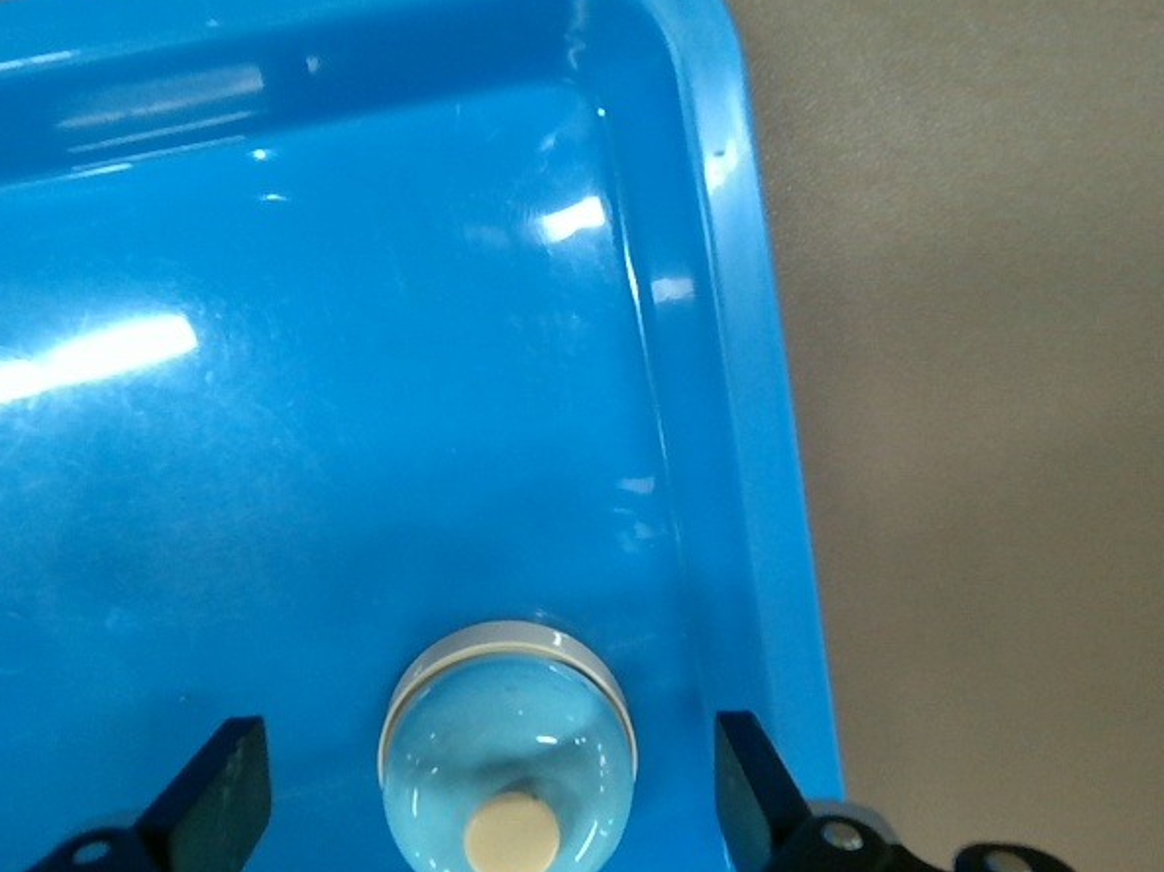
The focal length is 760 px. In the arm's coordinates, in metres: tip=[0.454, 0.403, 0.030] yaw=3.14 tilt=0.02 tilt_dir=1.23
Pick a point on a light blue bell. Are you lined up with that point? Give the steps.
Light blue bell: at (507, 782)
Where the gripper would land: (491, 721)
Gap right in the image: about 0.003 m
Gap up in the image: about -0.011 m
Image right, in the arm's axes = (cos(yaw), sin(yaw)) = (cos(3.14), sin(3.14)) = (-1.000, 0.002)
Image up, in the arm's axes = (-sin(yaw), cos(yaw)) = (-0.002, -1.000)
Move = gap right * image right + gap up * image up = 0.003 * (-1.000, 0.002) + (-0.011) * (-0.002, -1.000) = (-0.003, 0.011) m
Target = tip + move = (0.454, 0.403) + (-0.003, 0.011) = (0.451, 0.414) m
Distance to move = sqrt((-0.003)^2 + 0.011^2) = 0.011 m
Lined up (within 0.02 m)? 0.011 < 0.02, so yes
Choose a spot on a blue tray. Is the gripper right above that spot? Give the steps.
Blue tray: at (301, 429)
Where the gripper would land: (491, 721)
Gap right in the image: about -0.047 m
Gap up in the image: about 0.063 m
Image right, in the arm's axes = (cos(yaw), sin(yaw)) = (cos(3.14), sin(3.14)) = (-1.000, 0.002)
Image up, in the arm's axes = (-sin(yaw), cos(yaw)) = (-0.002, -1.000)
Move = gap right * image right + gap up * image up = -0.047 * (-1.000, 0.002) + 0.063 * (-0.002, -1.000) = (0.047, -0.063) m
Target = tip + move = (0.454, 0.403) + (0.047, -0.063) = (0.501, 0.340) m
Distance to move = sqrt(0.047^2 + (-0.063)^2) = 0.079 m
Lined up (within 0.02 m)? 0.079 >= 0.02, so no
